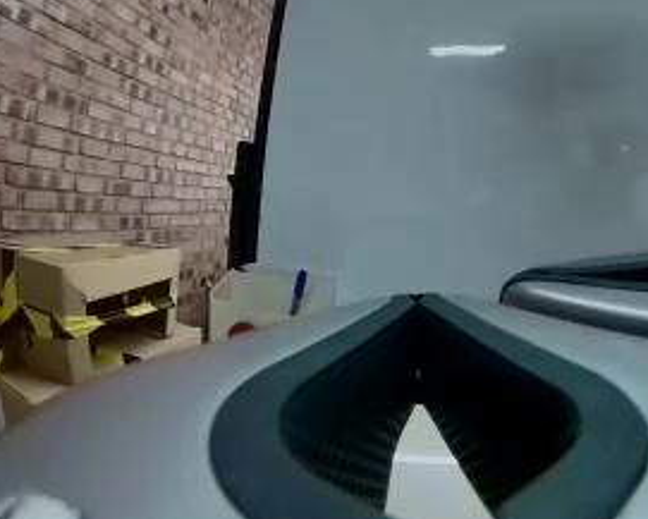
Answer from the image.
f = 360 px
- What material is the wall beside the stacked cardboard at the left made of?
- Brick
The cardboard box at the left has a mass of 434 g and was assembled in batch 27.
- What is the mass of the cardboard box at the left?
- 434 g
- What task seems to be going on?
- A gripper appears to be positioned in front of a whiteboard, possibly to work with the items near it.
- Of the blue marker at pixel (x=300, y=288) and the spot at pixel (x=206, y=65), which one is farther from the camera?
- Looks like the spot at pixel (x=206, y=65).
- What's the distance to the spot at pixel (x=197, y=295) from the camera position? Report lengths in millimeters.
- The camera is 1805 mm from the spot at pixel (x=197, y=295).
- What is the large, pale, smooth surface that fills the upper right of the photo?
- A whiteboard
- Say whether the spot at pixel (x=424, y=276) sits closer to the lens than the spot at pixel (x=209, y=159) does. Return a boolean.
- true
